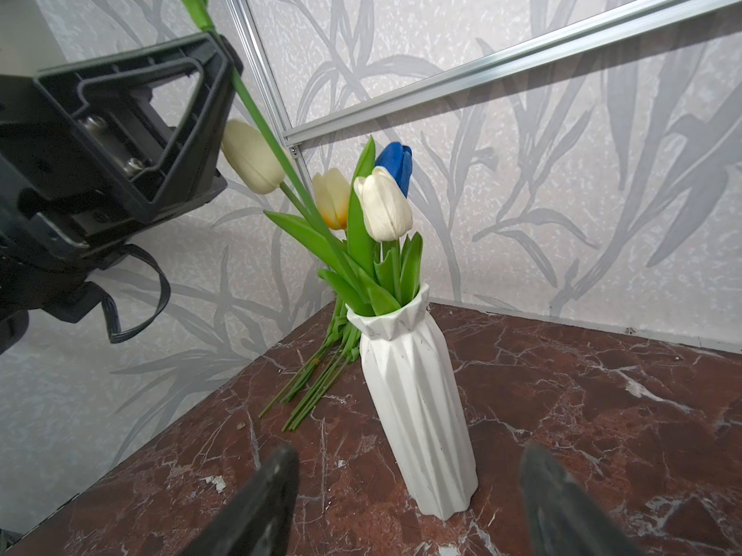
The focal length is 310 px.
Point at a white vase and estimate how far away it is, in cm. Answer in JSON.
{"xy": [406, 362], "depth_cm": 24.8}
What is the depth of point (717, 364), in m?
0.398
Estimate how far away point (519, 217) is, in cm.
54.6
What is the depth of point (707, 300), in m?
0.437
